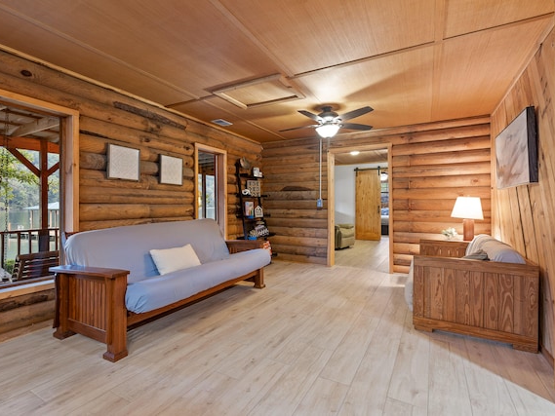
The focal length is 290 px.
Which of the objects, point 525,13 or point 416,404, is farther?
point 525,13

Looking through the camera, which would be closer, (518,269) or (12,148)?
(518,269)

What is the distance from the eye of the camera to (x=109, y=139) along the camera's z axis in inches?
128

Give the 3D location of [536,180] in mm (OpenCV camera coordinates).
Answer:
(2088, -221, 2424)

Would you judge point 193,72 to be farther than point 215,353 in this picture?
Yes

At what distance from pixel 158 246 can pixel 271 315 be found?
1.41 metres

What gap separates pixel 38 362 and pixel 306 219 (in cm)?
443

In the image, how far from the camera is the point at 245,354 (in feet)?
7.33

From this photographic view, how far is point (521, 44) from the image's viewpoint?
2.44 metres

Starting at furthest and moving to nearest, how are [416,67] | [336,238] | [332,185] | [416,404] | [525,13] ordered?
[336,238], [332,185], [416,67], [525,13], [416,404]

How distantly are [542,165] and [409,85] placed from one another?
1.49m

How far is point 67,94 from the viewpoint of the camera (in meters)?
2.84

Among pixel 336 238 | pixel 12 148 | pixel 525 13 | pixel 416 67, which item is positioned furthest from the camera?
pixel 336 238

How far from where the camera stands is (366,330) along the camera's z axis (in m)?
2.68

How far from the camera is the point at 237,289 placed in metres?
3.91

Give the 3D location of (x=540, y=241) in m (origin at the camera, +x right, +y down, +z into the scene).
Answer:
(2.09, 0.26, 2.40)

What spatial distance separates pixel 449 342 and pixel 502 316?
0.47 meters

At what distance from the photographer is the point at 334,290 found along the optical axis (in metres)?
3.90

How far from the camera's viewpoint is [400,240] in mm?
4914

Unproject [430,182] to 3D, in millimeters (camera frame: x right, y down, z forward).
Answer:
(2404, -401, 4680)

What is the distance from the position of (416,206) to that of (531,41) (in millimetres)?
2745

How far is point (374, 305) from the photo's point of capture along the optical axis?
3.35m

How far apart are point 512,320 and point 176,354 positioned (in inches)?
105
